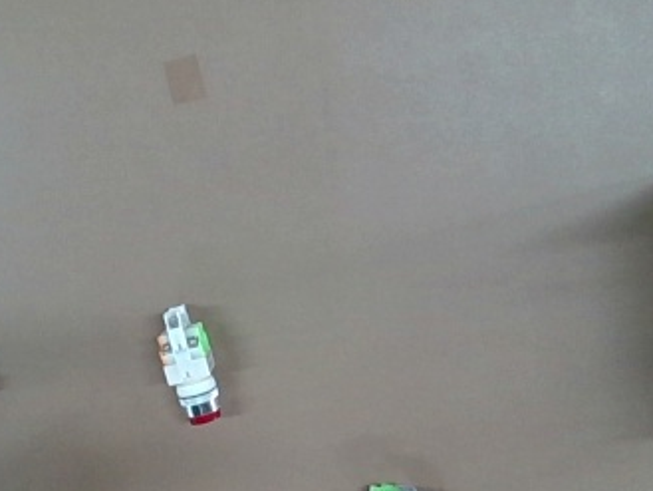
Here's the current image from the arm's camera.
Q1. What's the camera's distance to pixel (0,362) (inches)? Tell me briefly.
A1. I'd estimate 21 inches.

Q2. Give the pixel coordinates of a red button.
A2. (189,368)

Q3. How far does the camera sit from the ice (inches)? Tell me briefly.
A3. I can't tell, because I don't see any ice.

